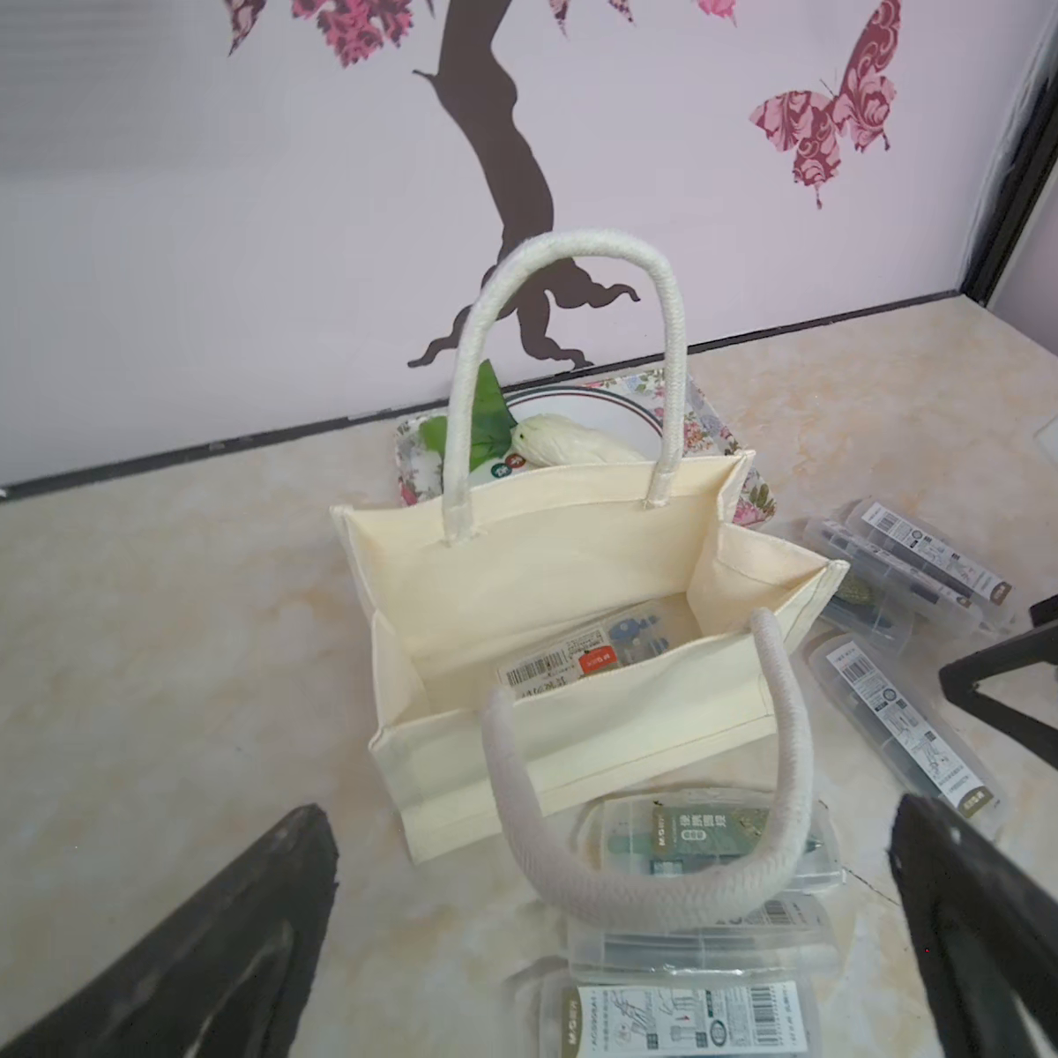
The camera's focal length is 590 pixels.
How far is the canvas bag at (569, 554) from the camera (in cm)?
31.7
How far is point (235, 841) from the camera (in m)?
0.331
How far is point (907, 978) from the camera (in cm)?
29.9
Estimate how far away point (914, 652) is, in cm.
42.3
